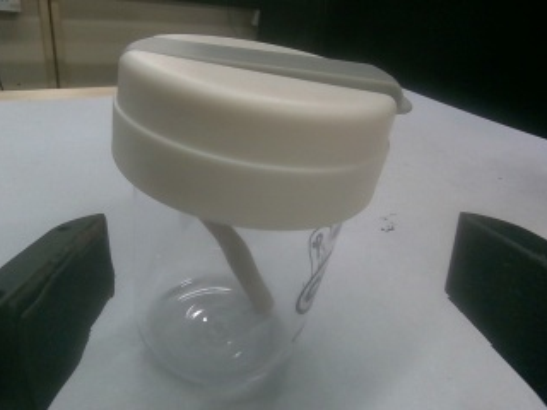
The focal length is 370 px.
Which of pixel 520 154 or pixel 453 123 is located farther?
pixel 453 123

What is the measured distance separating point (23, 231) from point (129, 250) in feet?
0.197

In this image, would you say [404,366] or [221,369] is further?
[404,366]

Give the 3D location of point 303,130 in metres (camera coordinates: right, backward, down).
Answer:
(0.006, -0.080, -0.016)

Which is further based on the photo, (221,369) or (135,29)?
(135,29)

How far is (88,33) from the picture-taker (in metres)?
1.310

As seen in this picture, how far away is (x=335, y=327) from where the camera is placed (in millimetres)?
187

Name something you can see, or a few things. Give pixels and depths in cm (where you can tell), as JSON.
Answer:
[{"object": "pale straw", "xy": [240, 267]}, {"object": "cream lid", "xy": [252, 128], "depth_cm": 7.8}]

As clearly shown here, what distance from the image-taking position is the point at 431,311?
0.689ft

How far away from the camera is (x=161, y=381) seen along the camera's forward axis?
0.143 meters

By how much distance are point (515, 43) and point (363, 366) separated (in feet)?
3.102

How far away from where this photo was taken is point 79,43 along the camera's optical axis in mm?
1309

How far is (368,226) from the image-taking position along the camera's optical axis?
0.890ft

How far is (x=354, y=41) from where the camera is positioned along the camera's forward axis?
1.165m

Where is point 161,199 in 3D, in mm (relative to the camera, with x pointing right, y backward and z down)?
(-28, -89, -1)

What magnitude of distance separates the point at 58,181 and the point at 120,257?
0.296ft

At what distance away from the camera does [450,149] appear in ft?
1.483

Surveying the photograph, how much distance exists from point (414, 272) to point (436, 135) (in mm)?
303
